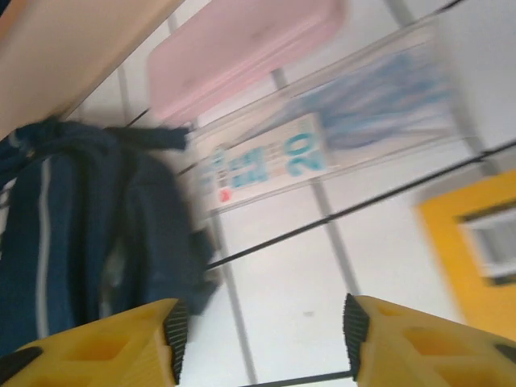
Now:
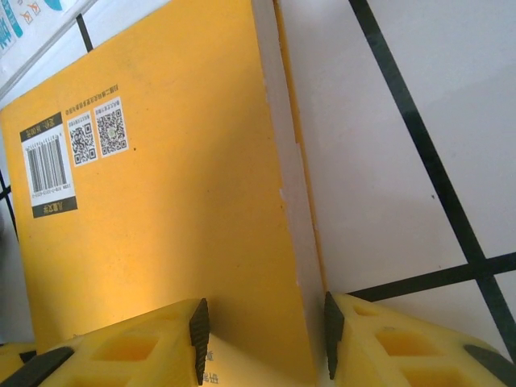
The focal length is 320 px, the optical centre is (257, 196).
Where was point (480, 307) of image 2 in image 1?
out of view
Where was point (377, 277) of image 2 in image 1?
out of view
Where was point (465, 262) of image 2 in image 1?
out of view
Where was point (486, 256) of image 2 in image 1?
out of view
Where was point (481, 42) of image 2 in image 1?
out of view
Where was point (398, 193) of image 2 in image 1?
out of view
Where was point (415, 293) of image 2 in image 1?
out of view
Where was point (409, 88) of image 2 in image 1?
out of view
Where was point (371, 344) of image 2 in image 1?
on the gripper
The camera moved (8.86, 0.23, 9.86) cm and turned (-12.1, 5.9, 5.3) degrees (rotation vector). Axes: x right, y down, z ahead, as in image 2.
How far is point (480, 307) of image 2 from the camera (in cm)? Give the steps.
Match in image 1: out of view, so can't triangulate
Estimated depth: about 7.7 cm
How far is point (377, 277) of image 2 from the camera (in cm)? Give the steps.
Match in image 1: out of view, so can't triangulate
Estimated depth: about 8.8 cm
